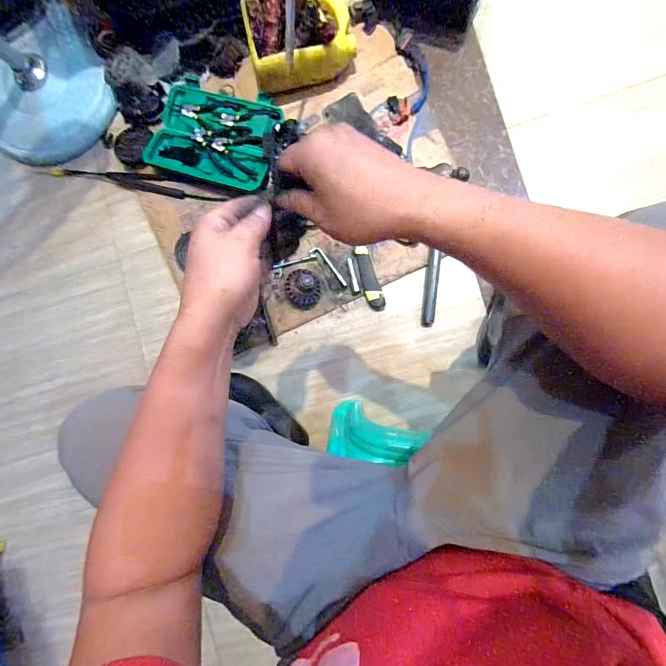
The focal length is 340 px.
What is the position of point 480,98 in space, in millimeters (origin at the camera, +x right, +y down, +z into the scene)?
(325, -518, 754)

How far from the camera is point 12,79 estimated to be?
0.87m

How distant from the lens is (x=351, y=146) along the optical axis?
0.22 m

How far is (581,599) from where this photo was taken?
299mm

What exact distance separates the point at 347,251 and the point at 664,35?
34.15 inches

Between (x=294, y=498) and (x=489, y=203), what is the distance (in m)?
0.34

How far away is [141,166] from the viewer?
0.84 meters

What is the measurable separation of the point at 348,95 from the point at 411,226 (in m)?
0.73

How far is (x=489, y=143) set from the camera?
0.74m

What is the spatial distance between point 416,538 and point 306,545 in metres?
0.12

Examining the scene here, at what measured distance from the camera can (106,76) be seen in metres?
0.84

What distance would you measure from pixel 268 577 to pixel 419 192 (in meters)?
0.41

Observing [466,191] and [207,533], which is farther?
[207,533]

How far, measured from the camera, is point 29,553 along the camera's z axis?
88.3 cm

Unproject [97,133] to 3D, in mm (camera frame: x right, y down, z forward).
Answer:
(-607, -515, 880)

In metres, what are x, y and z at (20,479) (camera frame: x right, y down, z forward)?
(-0.816, 0.383, 0.890)

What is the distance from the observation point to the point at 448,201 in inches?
8.28

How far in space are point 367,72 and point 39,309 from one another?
998 millimetres

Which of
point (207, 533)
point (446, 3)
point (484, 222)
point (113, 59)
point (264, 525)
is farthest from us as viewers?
point (113, 59)

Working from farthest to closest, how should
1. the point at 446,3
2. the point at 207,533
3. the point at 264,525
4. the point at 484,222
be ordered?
the point at 446,3 > the point at 264,525 > the point at 207,533 > the point at 484,222

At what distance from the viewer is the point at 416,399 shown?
0.74 m

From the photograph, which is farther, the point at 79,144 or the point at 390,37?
the point at 79,144
